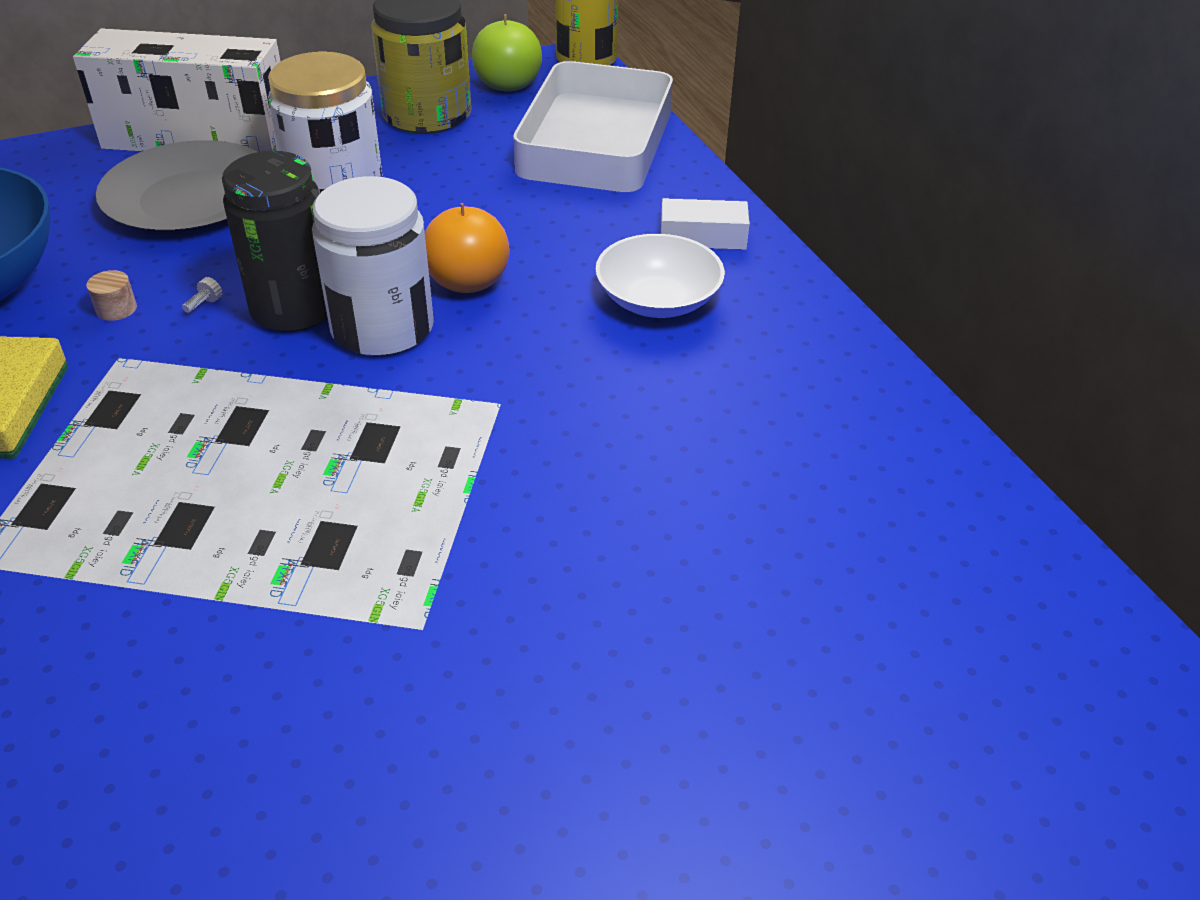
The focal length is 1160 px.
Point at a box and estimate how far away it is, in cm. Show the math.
Position in the image: (177, 88)
Edges: (174, 142), (177, 33)
Apparent size = sqrt((177 - 174)^2 + (142 - 33)^2) = 109 px
Real size ≈ 9.8 cm
Depth = focal length * real size / apparent size = 1160 * 9.8 / 109 = 104.3 cm
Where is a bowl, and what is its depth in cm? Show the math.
Position in the image: (659, 274)
Edges: (597, 276), (723, 276)
Apparent size = 723 - 597 = 126 px
Real size ≈ 10.1 cm
Depth = focal length * real size / apparent size = 1160 * 10.1 / 126 = 93.0 cm
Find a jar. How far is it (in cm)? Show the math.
Position in the image: (422, 64)
Edges: (376, 68), (467, 62)
Apparent size = sqrt((467 - 376)^2 + (68 - 62)^2) = 91 px
Real size ≈ 8.6 cm
Depth = focal length * real size / apparent size = 1160 * 8.6 / 91 = 109.6 cm
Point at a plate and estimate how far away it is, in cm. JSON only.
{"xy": [170, 185], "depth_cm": 105.7}
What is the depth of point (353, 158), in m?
1.01
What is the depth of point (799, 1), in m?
1.25
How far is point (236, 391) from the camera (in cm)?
85.6
